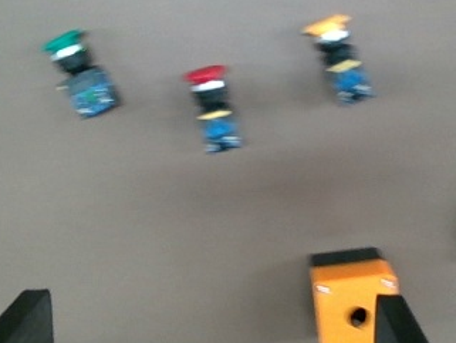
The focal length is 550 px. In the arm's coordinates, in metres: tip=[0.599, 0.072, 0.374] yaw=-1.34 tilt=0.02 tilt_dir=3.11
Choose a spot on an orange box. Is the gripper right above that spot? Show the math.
Orange box: at (351, 279)
Spot straight below the gripper: (242, 116)
Offset right in the picture: about 0.099 m
Offset up in the picture: about -0.146 m
Picture right, in the arm's axes = (cos(yaw), sin(yaw)) = (cos(-1.34), sin(-1.34)) = (0.229, -0.973)
Picture up, in the arm's axes = (-sin(yaw), cos(yaw)) = (0.973, 0.229)
Move = offset right * picture right + offset up * picture up = 0.099 * (0.229, -0.973) + (-0.146) * (0.973, 0.229) = (-0.119, -0.130) m
Goal = tip + move = (0.599, 0.072) + (-0.119, -0.130) = (0.480, -0.058) m
Length of the move = sqrt((-0.119)^2 + (-0.130)^2) = 0.176 m
Lined up (within 0.02 m)? 0.176 >= 0.02, so no
